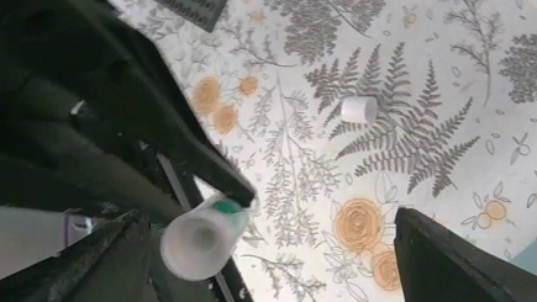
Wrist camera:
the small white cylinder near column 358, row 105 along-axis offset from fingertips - 19.7 centimeters
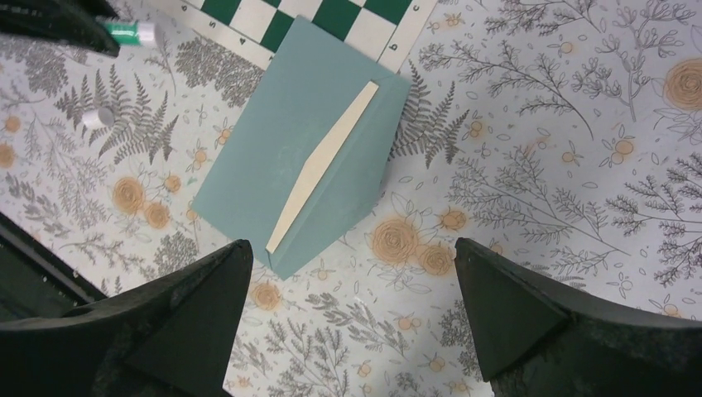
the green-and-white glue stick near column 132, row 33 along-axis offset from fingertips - 19.3 centimeters
